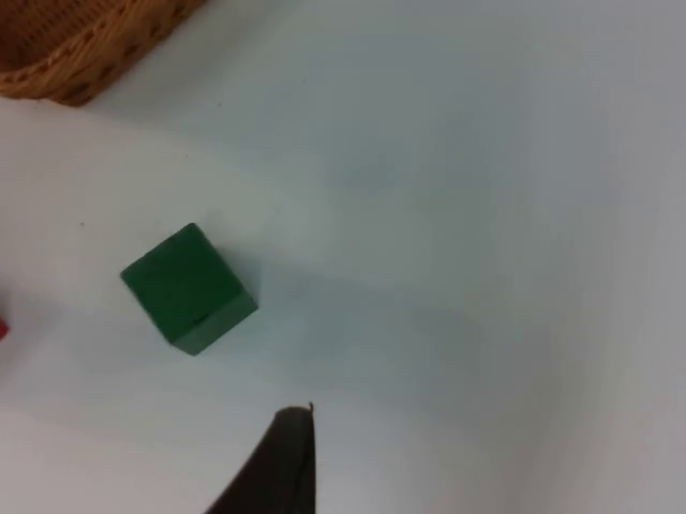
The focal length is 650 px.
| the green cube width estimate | 0.047 meters |
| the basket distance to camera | 0.364 meters |
